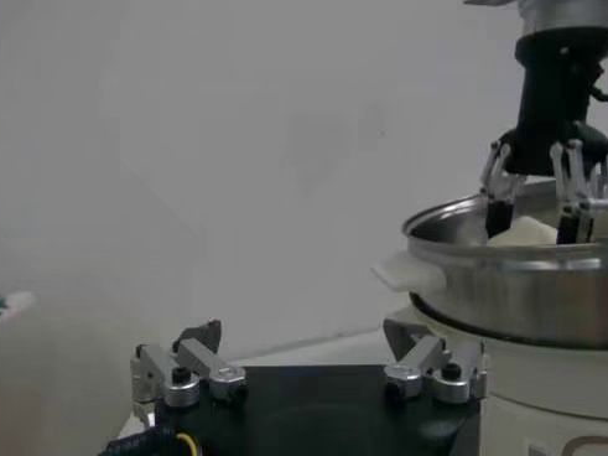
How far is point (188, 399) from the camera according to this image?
0.162m

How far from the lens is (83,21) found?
58.9cm

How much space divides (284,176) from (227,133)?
113 mm

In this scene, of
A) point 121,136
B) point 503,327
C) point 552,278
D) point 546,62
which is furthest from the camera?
point 121,136

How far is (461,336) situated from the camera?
332 mm

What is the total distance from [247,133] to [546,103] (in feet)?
1.370

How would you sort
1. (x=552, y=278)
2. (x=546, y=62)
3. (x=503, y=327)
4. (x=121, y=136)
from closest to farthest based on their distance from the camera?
(x=552, y=278)
(x=503, y=327)
(x=546, y=62)
(x=121, y=136)

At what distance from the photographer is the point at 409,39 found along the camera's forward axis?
645 mm

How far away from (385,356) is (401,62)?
0.455 m

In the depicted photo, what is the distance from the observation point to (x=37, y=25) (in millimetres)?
583

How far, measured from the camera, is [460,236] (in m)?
0.504

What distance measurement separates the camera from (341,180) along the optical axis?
67.0cm

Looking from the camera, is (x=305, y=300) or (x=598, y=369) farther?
(x=305, y=300)

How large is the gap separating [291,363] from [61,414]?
42.6cm

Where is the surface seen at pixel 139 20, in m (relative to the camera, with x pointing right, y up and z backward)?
(-0.248, 0.312, -0.598)

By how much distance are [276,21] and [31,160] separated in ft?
1.439

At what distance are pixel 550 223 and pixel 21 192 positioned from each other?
0.757m

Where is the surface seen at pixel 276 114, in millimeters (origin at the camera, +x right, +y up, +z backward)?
(-44, 178, -642)

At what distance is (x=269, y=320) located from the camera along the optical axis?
0.699 meters

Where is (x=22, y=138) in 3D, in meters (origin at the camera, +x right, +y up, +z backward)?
(-0.437, 0.139, -0.606)

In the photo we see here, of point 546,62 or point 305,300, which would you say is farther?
point 305,300

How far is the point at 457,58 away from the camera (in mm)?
657

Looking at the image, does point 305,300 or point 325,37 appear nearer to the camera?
point 325,37
